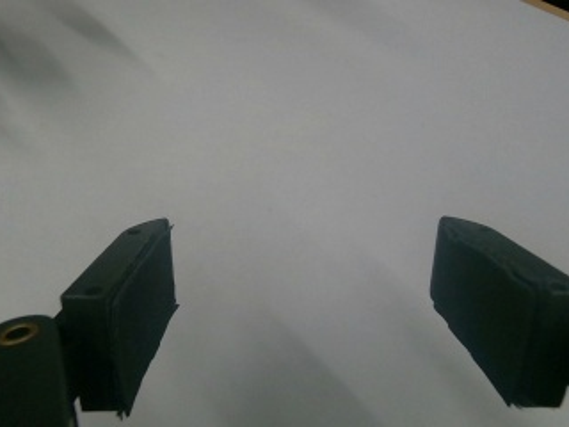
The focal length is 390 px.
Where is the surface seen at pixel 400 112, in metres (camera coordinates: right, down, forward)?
(0.069, -0.060, 0.232)

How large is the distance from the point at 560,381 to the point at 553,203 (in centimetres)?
15.9

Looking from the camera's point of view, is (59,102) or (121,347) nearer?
(121,347)

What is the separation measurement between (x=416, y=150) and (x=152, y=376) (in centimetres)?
16.8

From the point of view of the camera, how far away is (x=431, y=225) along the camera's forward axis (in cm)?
17.8

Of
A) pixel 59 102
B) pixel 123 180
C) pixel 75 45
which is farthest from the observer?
pixel 75 45

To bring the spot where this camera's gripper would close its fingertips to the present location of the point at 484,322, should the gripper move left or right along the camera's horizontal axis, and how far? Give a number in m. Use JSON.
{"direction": "right", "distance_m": 0.036}

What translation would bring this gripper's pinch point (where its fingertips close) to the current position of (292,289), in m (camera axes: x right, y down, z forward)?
(-0.001, 0.022, 0.035)

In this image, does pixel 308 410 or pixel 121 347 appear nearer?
pixel 121 347

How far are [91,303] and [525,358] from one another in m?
0.075

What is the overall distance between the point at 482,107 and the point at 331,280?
170 millimetres

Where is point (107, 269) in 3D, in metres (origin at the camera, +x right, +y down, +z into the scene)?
(-0.033, 0.011, 0.072)

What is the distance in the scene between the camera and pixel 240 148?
19.3cm

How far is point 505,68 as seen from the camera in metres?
0.284

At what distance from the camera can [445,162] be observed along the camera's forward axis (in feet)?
0.680

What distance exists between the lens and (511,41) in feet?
1.030

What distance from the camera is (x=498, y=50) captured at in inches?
11.89

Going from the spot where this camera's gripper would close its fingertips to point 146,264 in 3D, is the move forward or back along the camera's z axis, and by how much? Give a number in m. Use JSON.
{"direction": "back", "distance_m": 0.035}

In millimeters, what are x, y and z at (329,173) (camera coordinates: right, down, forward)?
(22, -20, 190)

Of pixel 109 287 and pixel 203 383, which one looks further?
pixel 203 383

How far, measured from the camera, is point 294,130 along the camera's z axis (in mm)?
207

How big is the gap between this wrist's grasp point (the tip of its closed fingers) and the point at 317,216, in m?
0.060

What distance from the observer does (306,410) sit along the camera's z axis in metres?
0.122

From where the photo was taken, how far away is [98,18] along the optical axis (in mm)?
255

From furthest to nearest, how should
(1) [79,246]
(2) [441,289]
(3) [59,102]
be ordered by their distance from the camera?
(3) [59,102] > (1) [79,246] > (2) [441,289]

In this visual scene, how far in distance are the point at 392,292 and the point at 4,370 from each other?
129 millimetres

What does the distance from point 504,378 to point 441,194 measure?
12.9cm
